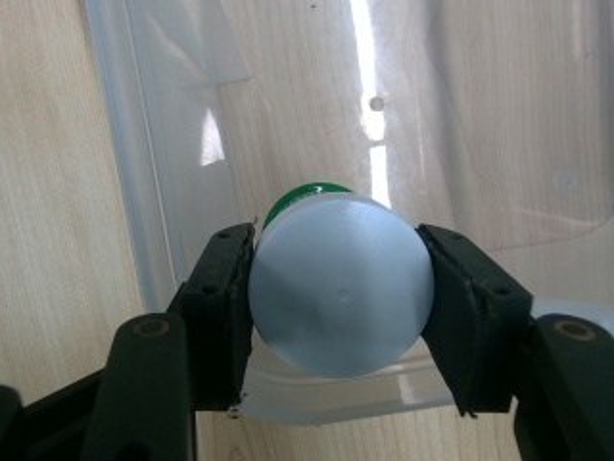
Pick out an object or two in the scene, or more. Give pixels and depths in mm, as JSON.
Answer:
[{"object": "white bottle", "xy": [338, 292], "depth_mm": 84}]

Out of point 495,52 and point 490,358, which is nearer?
point 490,358

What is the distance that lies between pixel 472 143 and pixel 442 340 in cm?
12.6

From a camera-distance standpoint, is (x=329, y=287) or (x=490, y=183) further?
(x=490, y=183)

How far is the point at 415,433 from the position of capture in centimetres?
20.3

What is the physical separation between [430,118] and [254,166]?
0.080 m

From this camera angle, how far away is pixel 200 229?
0.616 ft

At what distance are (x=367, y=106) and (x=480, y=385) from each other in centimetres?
13.5

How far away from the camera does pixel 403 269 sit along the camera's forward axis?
8.5 centimetres

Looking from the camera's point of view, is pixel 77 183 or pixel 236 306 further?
pixel 77 183

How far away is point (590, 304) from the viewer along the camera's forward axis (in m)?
0.197

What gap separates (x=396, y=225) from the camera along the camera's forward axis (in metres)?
0.084

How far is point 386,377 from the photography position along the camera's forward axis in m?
0.199

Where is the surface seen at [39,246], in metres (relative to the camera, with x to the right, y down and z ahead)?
(-0.123, 0.007, 0.187)

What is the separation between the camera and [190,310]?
0.072 metres

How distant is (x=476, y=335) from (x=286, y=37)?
149mm

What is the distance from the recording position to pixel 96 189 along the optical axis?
0.184 meters

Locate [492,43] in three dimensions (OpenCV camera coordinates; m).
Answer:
(0.079, -0.080, 0.179)
